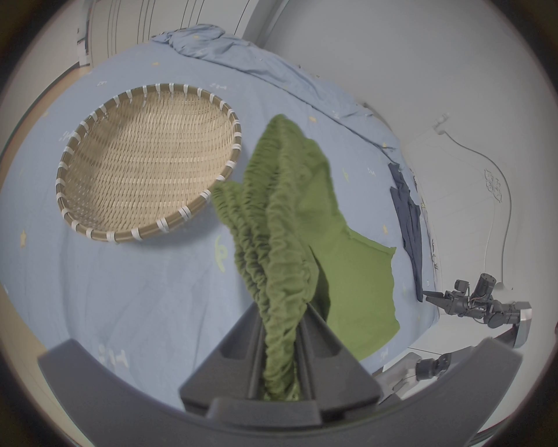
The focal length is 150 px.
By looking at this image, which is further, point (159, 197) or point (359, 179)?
point (359, 179)

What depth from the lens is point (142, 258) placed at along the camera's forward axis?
0.509 ft

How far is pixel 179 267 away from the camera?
17.6 cm

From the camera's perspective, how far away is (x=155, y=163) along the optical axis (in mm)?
198

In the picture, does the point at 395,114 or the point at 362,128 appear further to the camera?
the point at 395,114

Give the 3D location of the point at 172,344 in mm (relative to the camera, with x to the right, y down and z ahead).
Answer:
(-142, 161, 138)

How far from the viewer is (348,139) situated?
0.531 m

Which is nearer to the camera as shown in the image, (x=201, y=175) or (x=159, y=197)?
(x=159, y=197)

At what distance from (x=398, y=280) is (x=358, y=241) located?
26.5cm

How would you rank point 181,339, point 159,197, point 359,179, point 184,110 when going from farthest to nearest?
point 359,179 > point 184,110 > point 159,197 > point 181,339

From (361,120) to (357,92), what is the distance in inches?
39.91

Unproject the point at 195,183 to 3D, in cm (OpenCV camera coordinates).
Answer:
(-13.2, -6.4, 21.6)

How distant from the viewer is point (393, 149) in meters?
0.709

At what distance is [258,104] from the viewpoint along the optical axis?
1.174 ft

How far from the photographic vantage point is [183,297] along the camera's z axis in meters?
0.167

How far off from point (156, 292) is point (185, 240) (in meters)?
0.082

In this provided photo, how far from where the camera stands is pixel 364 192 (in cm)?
44.5

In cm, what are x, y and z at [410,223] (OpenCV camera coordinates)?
(61.8, -0.2, 56.4)

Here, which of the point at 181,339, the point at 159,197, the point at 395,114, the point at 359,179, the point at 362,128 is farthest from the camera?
the point at 395,114

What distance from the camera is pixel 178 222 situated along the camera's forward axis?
0.134 metres

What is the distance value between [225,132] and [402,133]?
1.715 meters

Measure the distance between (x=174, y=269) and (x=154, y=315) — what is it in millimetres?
71

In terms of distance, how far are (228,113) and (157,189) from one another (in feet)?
0.543
